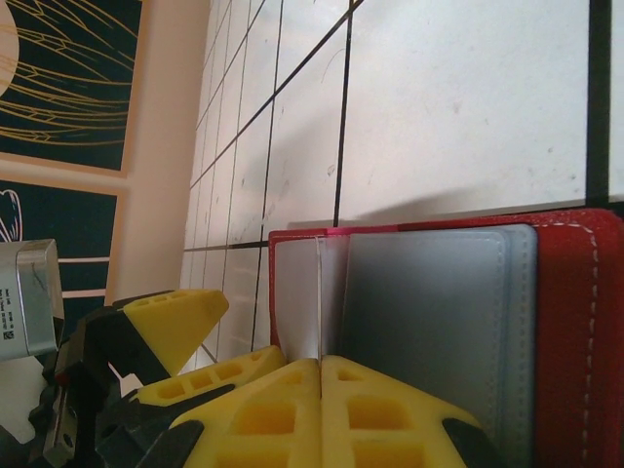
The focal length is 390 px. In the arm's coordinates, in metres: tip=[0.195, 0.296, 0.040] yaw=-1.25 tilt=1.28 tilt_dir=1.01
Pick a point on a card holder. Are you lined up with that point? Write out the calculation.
Card holder: pixel (575, 322)
Spot straight below the gripper: (398, 379)
Error right in the picture ≈ 0.047 m
Error up in the picture ≈ 0.009 m
Picture right, in the arm's axes = (cos(yaw), sin(yaw)) = (cos(-1.25), sin(-1.25)) = (0.315, -0.949)
Picture up, in the arm's axes = (-sin(yaw), cos(yaw)) = (0.949, 0.315)
Move = error right × picture right + error up × picture up = 0.047 × (0.315, -0.949) + 0.009 × (0.949, 0.315) = (0.023, -0.042) m
Goal = tip + move = (0.195, 0.296) + (0.023, -0.042) = (0.218, 0.254) m
Length of the move = √(0.023² + (-0.042)²) = 0.048 m
Lined up (within 0.02 m)? 0.048 ≥ 0.02, so no
